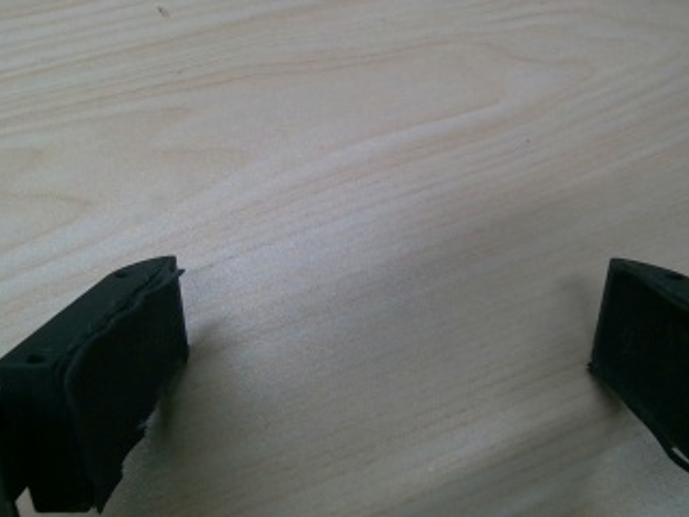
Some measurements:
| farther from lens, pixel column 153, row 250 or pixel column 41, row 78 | pixel column 41, row 78 |
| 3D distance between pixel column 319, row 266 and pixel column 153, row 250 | 1.6 inches |
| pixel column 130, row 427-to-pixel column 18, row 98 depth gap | 2.5 inches |
